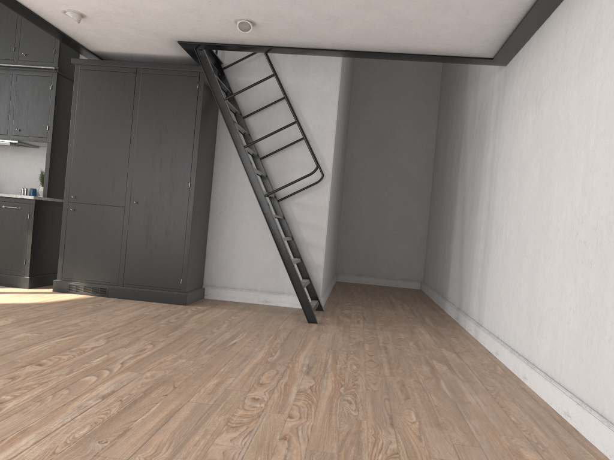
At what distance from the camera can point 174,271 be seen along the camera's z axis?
17.3 feet

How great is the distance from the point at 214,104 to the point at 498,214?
3102mm

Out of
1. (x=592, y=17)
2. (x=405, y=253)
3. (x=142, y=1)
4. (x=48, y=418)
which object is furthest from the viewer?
(x=405, y=253)

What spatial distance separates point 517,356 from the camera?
360cm

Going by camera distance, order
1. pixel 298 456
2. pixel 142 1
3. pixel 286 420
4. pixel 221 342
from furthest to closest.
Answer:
pixel 142 1
pixel 221 342
pixel 286 420
pixel 298 456

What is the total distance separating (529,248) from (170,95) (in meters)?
3.63

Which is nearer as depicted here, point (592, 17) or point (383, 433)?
point (383, 433)

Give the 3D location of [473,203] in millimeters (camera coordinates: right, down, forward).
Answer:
(1739, -319, 5537)

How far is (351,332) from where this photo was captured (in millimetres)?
4622

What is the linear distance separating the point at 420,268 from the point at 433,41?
17.7 ft

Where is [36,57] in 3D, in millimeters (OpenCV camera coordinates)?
(-2861, -1875, 5633)

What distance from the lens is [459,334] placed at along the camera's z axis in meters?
4.98

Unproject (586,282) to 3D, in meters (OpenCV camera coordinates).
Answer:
(1.41, 0.24, 2.67)

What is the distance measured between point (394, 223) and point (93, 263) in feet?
17.5

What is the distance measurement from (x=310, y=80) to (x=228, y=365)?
3.59 metres

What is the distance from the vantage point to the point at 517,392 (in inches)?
125

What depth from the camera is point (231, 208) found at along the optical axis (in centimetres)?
584

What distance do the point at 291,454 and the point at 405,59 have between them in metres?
3.76

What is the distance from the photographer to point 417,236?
30.1 ft

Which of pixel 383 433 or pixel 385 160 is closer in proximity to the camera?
pixel 383 433

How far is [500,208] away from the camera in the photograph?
4.45 meters

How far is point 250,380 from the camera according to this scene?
2.92 meters
